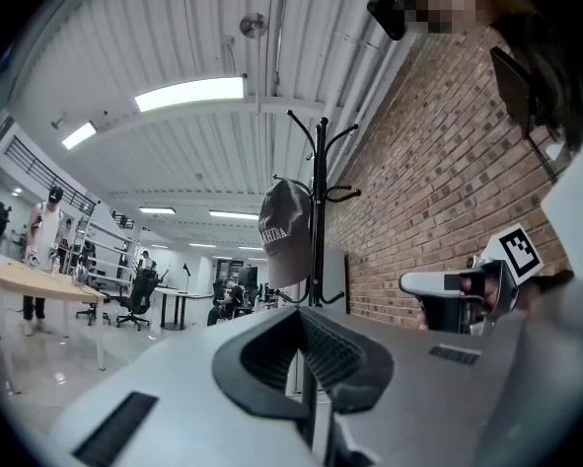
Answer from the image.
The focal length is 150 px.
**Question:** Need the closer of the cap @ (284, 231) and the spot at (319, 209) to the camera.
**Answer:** the cap @ (284, 231)

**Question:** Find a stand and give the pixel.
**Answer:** (320, 214)

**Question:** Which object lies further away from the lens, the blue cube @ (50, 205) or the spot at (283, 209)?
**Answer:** I can't spot any blue cube.

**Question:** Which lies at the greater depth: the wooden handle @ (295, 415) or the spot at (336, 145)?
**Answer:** There isn't a wooden handle in this view.

